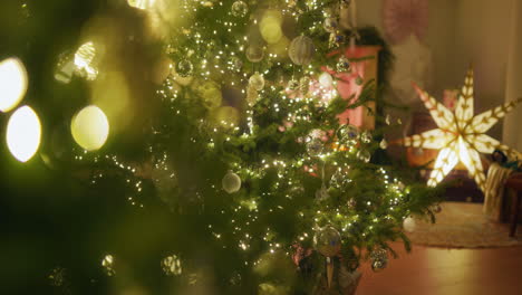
Q: Which is at less depth: the hanging ornament seen at (x=328, y=241) or the illuminated star lamp seen at (x=461, y=134)?
a: the hanging ornament
b: the illuminated star lamp
A: a
Q: Can you tell whether the illuminated star lamp seen at (x=461, y=134) is broader than 0.5 meters?
a: Yes
b: No
A: a
Q: Does the hanging ornament seen at (x=328, y=241) fit in 0.05 meters of space side to side?
a: Yes
b: No
A: b
